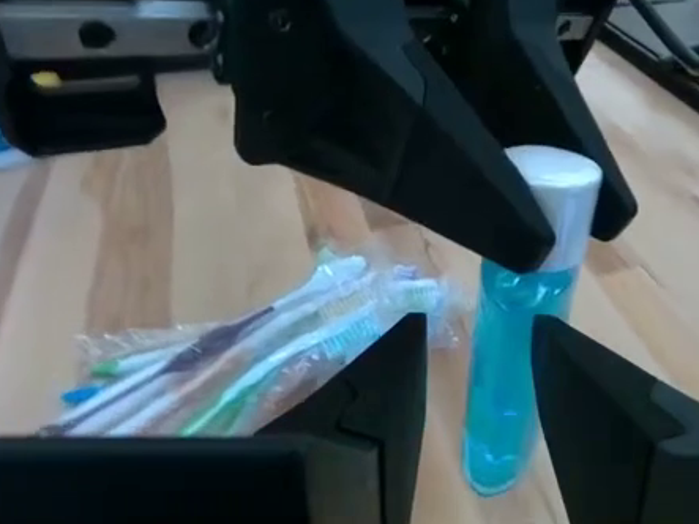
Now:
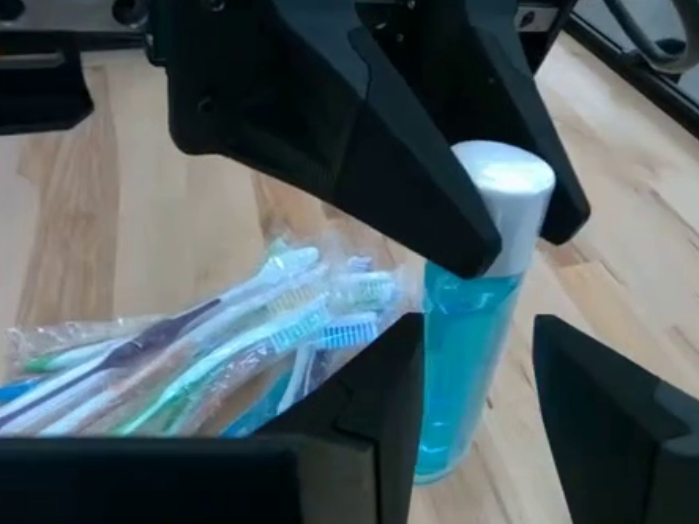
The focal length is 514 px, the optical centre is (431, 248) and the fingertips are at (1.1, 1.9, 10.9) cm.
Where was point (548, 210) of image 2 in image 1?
[597, 208]
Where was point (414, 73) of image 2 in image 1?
[464, 82]
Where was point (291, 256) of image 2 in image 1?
[339, 265]
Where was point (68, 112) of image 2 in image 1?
[142, 130]
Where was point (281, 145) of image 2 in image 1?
[341, 154]
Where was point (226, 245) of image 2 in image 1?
[275, 256]
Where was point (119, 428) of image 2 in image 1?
[182, 429]
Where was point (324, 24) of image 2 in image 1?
[381, 39]
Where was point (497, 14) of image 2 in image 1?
[539, 24]
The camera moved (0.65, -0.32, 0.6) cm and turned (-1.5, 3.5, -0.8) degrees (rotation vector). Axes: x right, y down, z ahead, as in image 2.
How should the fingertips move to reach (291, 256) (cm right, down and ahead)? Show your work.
In image 1: (339, 265)
Lens distortion: small
With the camera's turn undone = (339, 265) rotated by (1.5, -3.5, 0.8) degrees = (306, 250)
Disparity in x = 306 - 291 = 15 px
Pixels from centre = 306 - 431 = -125 px
Depth = (focal length × move right - pixels from centre × move ahead) / disparity = (514 × 0.65 - (-125) × 0.6) / 15 = (334.1 - (-75)) / 15 = 409.1 / 15 = 27.3 cm
Right of the camera = (x - centre x) × depth / focal length = (291 - 431) × 27.3 / 514 = -7.4 cm
Down from the camera = (y - centre y) × depth / focal length = (256 - 248) × 27.3 / 514 = 0.4 cm
Offset = (right, down, depth) - fingertips = (-7.4, 0.4, 27.3) - (1.1, 1.9, 10.9) = (-8.5, -1.5, 16.4) cm
Between the fingers? no
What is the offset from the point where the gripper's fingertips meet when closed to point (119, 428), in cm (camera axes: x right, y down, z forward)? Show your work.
In image 1: (182, 429)
Lens distortion: small
With the camera's turn undone = (182, 429) rotated by (1.5, -3.5, 0.8) degrees = (142, 416)
Disparity in x = 142 - 119 = 23 px
Pixels from centre = 142 - 431 = -289 px
Depth = (focal length × move right - pixels from centre × move ahead) / disparity = (514 × 0.65 - (-289) × 0.6) / 23 = (334.1 - (-173.4)) / 23 = 507.5 / 23 = 22.1 cm
Right of the camera ≈ -13.6 cm
Down from the camera ≈ 7.8 cm
Offset = (right, down, depth) - fingertips = (-13.6, 7.8, 22.1) - (1.1, 1.9, 10.9) = (-14.7, 5.9, 11.2) cm
Between the fingers? no
